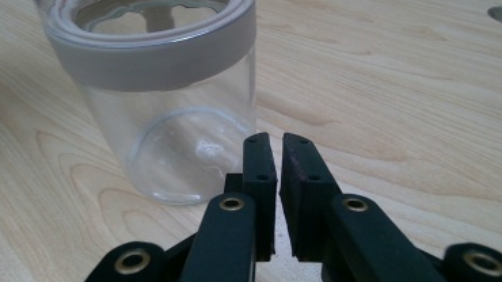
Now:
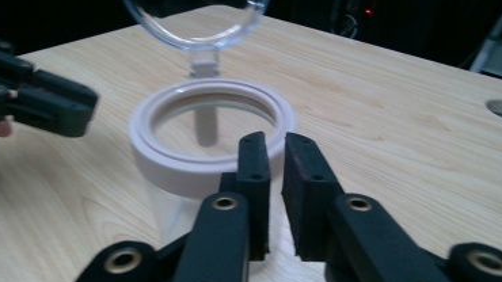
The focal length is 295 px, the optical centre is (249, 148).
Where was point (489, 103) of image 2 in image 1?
[490, 10]
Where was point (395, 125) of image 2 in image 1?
[385, 38]
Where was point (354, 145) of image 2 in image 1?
[339, 61]
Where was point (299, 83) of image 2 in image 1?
[279, 3]
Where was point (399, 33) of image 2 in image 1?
out of view
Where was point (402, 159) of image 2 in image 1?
[391, 71]
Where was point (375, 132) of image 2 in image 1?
[362, 46]
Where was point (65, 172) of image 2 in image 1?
[17, 107]
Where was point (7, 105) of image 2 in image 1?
moved
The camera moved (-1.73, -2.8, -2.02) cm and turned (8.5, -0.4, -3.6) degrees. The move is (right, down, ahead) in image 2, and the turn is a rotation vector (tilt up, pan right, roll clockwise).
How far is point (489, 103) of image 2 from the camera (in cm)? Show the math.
Same point in image 1: (490, 10)
Lens distortion: small
With the camera's turn undone = (490, 10) rotated by (-8.5, 0.4, 3.6) degrees = (487, 74)
Disparity in y = 74 − 103 = -29 px
Pixels from centre = 74 − 148 = -74 px
Depth = (focal length × move down − pixels from centre × move ahead) ÷ disparity = (295 × (-2.8) − (-74) × (-2.02)) ÷ (-29) = (-826 − 149.48) ÷ (-29) = -975.48 ÷ (-29) = 33.6 cm
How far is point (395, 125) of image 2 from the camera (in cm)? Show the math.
Same point in image 1: (385, 38)
Lens distortion: small
With the camera's turn undone = (385, 38) rotated by (-8.5, 0.4, 3.6) degrees = (387, 94)
Disparity in y = 94 − 125 = -31 px
Pixels from centre = 94 − 148 = -54 px
Depth = (focal length × move down − pixels from centre × move ahead) ÷ disparity = (295 × (-2.8) − (-54) × (-2.02)) ÷ (-31) = (-826 − 109.08) ÷ (-31) = -935.08 ÷ (-31) = 30.2 cm
